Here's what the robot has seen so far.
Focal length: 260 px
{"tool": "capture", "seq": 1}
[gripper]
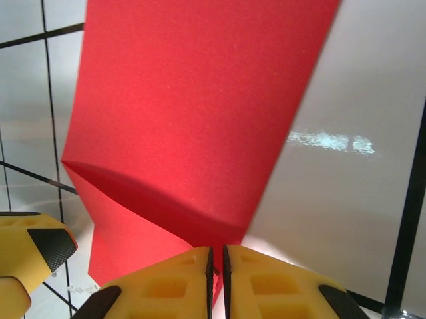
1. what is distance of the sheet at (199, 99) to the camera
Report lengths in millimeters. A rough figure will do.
~107 mm
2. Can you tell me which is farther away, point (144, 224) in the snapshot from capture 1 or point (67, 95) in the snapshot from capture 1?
point (67, 95) in the snapshot from capture 1
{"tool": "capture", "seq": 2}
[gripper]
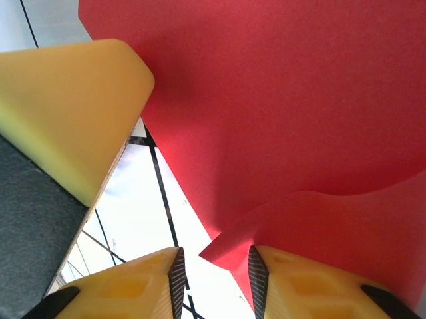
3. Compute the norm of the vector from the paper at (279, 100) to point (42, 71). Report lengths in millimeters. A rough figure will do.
~53 mm
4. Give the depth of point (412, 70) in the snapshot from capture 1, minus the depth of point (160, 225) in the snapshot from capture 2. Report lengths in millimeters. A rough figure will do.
-67 mm
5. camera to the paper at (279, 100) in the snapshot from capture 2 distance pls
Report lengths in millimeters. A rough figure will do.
~66 mm
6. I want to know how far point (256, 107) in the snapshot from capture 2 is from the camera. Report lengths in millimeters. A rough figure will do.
~71 mm
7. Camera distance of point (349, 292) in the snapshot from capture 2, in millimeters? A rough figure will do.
~60 mm
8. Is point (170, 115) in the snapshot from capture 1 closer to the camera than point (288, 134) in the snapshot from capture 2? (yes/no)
no
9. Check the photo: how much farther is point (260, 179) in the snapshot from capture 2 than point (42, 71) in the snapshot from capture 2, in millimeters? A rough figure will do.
~27 mm
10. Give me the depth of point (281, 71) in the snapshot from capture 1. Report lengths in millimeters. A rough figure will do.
~87 mm
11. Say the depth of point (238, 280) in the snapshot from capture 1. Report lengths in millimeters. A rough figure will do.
~65 mm
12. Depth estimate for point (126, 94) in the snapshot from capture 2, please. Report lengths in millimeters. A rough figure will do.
~65 mm
